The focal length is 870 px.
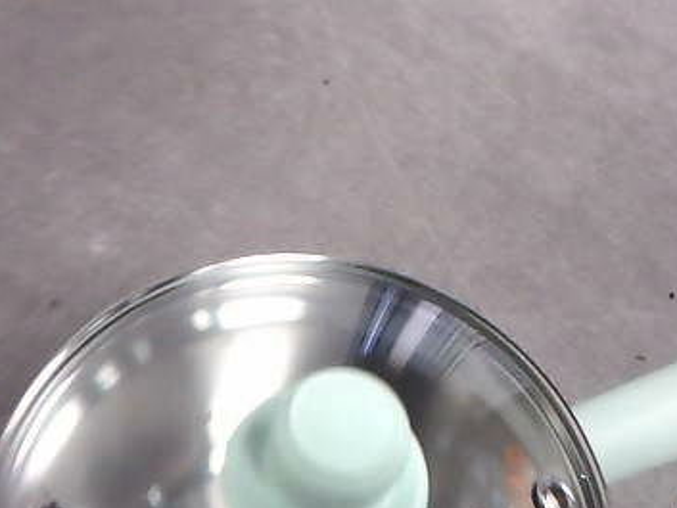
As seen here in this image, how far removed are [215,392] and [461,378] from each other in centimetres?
7.1

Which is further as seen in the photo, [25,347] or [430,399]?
[25,347]

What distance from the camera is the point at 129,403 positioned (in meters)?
0.230

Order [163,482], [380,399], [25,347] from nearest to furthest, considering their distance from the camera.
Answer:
[380,399] < [163,482] < [25,347]

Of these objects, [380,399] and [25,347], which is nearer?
[380,399]

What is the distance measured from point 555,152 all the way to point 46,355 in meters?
0.322

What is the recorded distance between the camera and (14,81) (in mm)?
505

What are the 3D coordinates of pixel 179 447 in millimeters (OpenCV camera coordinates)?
(-42, 51, 228)

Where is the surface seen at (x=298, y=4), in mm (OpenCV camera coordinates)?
(-26, -165, 595)

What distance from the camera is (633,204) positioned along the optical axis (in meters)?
0.524

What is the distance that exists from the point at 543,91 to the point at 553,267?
15.2 centimetres

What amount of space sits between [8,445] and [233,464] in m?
0.056

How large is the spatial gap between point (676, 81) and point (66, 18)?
0.404 metres

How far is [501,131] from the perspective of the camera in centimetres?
54.7

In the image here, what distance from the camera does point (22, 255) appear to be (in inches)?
16.92

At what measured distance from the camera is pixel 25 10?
1.786ft

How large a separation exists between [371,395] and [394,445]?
0.012m

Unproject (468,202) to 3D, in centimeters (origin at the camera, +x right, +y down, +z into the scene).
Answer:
(7.5, -3.0, 50.3)

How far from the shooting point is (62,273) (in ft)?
1.400

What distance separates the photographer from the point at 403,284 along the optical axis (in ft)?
0.866

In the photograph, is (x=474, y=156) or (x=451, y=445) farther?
(x=474, y=156)

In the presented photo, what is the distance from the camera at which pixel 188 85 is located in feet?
1.726

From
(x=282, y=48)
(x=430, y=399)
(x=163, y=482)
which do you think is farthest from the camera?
(x=282, y=48)
